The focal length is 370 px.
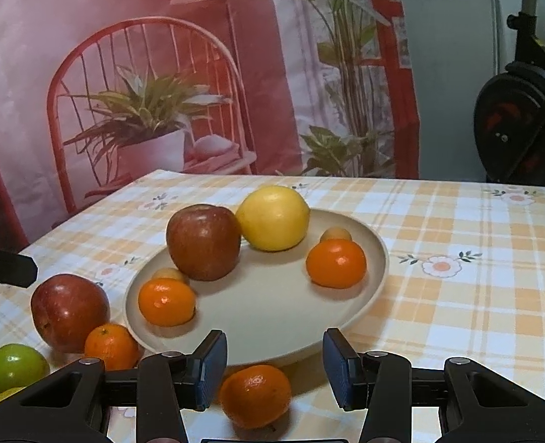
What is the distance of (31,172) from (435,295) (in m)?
0.73

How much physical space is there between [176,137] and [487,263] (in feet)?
2.11

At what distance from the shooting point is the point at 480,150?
4.287 ft

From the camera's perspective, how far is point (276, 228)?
30.3 centimetres

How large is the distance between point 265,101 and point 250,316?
646mm

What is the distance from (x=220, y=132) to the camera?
78.9 centimetres

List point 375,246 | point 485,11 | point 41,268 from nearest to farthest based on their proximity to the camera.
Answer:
point 375,246 → point 41,268 → point 485,11

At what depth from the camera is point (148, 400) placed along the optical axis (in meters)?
0.07

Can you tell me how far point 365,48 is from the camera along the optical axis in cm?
86.1

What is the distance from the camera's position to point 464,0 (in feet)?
3.92

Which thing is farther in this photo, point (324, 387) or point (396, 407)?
point (324, 387)

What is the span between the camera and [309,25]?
78.8cm

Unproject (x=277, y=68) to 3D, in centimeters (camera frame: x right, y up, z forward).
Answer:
(1.0, 34.2, 79.4)

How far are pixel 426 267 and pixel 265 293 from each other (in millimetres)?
126

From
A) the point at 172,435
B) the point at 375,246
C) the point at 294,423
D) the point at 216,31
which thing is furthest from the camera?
the point at 216,31

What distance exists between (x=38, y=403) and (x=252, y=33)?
31.90 inches

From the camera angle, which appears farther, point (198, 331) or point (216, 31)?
point (216, 31)

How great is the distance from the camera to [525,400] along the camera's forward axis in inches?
2.34

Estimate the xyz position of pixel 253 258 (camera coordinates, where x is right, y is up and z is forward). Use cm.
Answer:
(-1.7, -3.2, 32.2)

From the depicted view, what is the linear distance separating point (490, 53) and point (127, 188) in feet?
4.88

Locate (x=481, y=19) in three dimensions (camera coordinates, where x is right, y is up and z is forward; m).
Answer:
(0.860, 0.860, 1.227)

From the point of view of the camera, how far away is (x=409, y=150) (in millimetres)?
1010

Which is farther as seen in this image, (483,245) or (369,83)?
(369,83)
